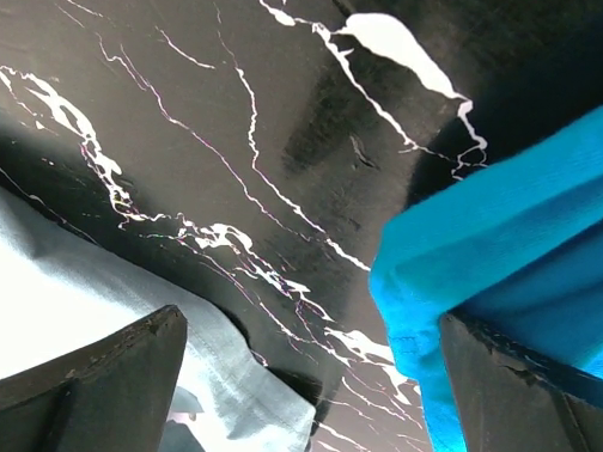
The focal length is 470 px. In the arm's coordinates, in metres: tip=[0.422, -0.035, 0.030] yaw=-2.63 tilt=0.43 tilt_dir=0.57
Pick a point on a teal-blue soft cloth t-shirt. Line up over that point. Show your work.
Teal-blue soft cloth t-shirt: pixel (565, 245)
Spot straight below the gripper: (338, 270)
Gap right in the image ≈ 0.056 m
Gap up in the image ≈ 0.047 m
Image right, in the arm's axes = (cos(yaw), sin(yaw)) = (cos(-2.63), sin(-2.63)) = (-0.872, -0.490)
Image up, in the arm's axes = (-sin(yaw), cos(yaw)) = (0.490, -0.872)
Move = gap right × image right + gap up × image up = 0.056 × (-0.872, -0.490) + 0.047 × (0.490, -0.872) = (-0.026, -0.068) m
Target = tip + move = (0.422, -0.035) + (-0.026, -0.068) = (0.396, -0.103) m
Length of the move = √((-0.026)² + (-0.068)²) = 0.073 m
Lined up to begin with (within 0.02 m)? 0.073 ≥ 0.02, so no
